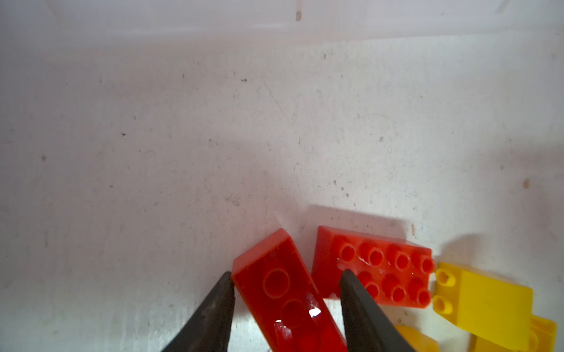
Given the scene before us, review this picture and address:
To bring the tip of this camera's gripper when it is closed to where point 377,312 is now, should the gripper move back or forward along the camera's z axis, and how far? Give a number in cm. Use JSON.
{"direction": "back", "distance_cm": 2.6}

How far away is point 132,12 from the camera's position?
0.07m

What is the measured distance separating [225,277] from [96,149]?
0.09 m

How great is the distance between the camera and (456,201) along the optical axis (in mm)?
141

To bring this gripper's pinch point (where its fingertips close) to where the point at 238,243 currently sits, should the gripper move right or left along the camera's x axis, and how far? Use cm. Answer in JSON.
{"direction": "left", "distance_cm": 2.5}

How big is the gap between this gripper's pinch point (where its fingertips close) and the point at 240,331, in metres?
0.04

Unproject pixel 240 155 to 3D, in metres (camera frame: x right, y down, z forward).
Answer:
(-0.025, -0.010, 0.114)

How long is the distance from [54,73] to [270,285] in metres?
0.14

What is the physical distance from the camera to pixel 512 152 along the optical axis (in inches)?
6.03

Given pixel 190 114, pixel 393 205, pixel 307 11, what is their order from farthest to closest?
pixel 393 205 → pixel 190 114 → pixel 307 11

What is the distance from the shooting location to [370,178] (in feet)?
0.42

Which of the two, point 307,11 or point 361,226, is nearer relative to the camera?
point 307,11

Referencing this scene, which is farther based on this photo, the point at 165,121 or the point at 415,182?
the point at 415,182

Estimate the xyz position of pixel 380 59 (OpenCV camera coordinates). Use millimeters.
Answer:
(66, -73, 135)

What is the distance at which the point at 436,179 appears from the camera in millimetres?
138

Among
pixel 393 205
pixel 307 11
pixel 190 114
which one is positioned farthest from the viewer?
pixel 393 205

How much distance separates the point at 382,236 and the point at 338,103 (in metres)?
0.08

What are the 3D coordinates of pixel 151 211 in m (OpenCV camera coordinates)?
(-0.070, 0.019, 0.104)

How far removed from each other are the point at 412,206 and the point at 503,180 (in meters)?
0.08

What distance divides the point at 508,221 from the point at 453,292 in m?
0.08

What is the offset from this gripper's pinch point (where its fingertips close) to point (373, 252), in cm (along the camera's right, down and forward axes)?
(4.9, -1.1, 1.2)

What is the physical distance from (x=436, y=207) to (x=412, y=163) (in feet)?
0.11

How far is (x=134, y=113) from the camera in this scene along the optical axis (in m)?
0.10

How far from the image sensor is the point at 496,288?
0.12 meters

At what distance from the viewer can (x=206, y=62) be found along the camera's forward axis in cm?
11.3

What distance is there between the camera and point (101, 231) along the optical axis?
0.10 metres

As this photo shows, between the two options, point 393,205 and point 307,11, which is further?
point 393,205
